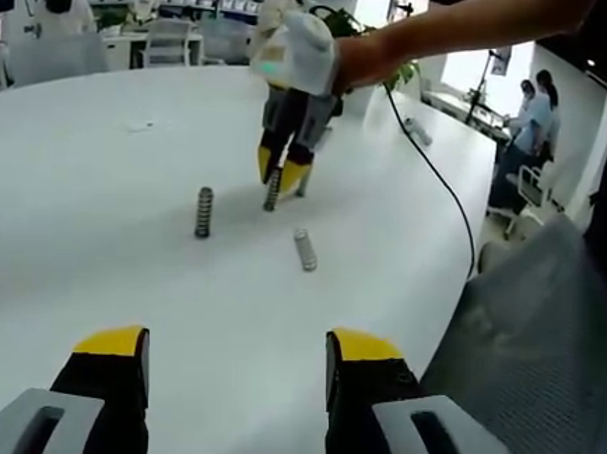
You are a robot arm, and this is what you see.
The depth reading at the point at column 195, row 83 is 83.4 centimeters.
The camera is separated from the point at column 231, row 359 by 21.2 centimeters.
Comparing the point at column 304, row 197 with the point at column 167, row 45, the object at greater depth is the point at column 167, row 45.
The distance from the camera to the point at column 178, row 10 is 394.6 centimeters.
